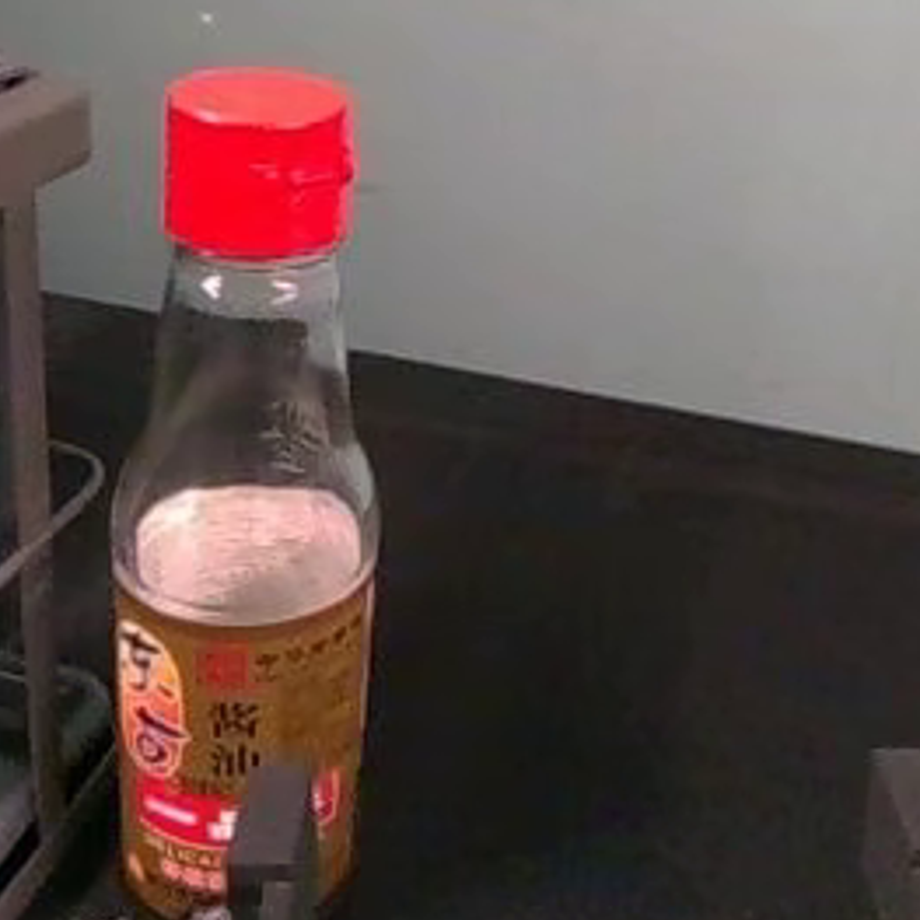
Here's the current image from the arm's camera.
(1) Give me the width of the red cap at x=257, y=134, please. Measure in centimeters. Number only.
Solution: 2.8
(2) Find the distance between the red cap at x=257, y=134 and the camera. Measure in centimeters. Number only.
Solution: 20.2
